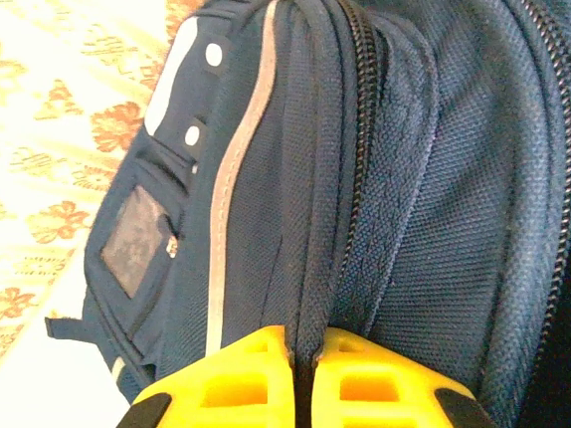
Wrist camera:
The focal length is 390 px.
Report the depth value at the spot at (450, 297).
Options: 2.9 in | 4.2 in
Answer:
2.9 in
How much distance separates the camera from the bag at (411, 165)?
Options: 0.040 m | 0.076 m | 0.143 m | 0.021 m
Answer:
0.076 m
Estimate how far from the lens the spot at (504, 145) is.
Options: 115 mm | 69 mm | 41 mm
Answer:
69 mm
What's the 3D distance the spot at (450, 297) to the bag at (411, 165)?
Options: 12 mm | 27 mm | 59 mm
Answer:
27 mm
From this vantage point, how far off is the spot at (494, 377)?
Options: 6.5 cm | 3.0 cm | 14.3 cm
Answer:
6.5 cm
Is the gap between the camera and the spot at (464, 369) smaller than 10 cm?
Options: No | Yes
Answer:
Yes
